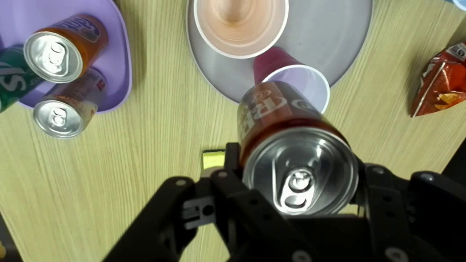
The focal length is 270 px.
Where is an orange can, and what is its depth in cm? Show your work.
Position in the image: (65, 46)
Endpoints: (56, 22), (79, 76)
Size in pixels = √((79 - 56)² + (76 - 22)²) = 59 px
Actual size ≈ 6.0 cm
Depth = focal length · actual size / size in pixels = 270 · 6.0 / 59 = 27.5 cm
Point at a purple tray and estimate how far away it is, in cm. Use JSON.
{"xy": [26, 15], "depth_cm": 34.6}
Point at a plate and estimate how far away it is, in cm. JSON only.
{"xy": [322, 38], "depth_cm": 40.1}
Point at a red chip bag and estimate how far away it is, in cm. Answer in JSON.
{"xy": [442, 88], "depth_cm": 42.4}
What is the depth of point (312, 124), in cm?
12.9
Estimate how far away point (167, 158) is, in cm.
49.3
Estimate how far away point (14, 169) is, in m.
0.476
